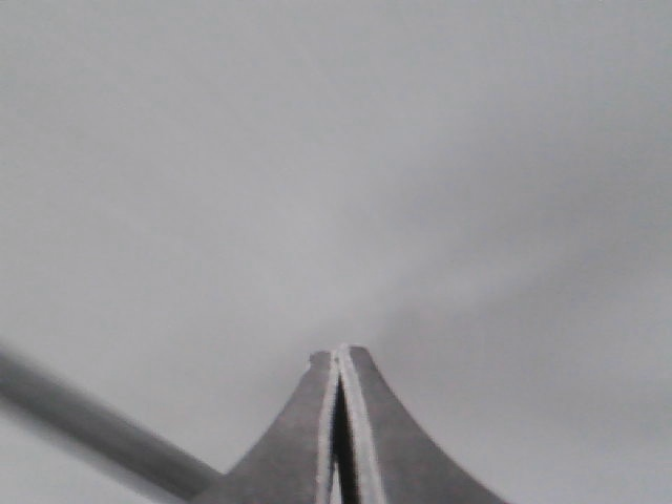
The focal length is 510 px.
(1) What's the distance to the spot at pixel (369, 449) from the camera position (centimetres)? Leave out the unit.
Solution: 7.7
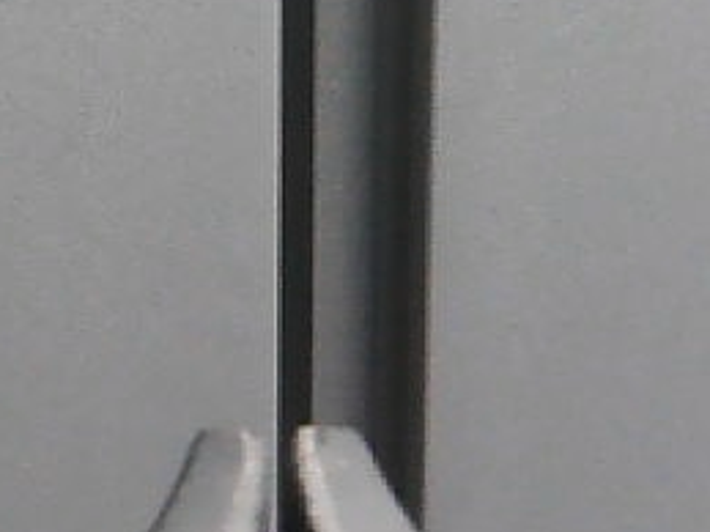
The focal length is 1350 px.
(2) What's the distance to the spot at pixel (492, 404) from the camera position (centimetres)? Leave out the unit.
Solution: 48.9
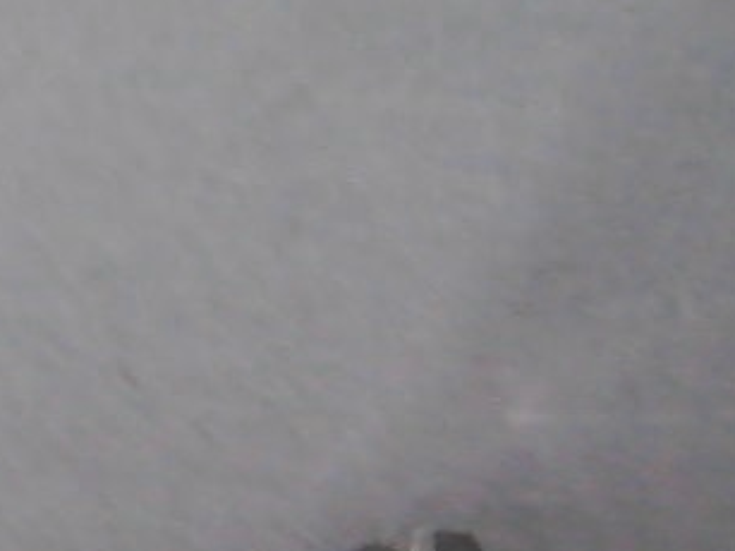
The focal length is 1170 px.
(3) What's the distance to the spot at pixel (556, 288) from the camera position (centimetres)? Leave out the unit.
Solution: 15.8
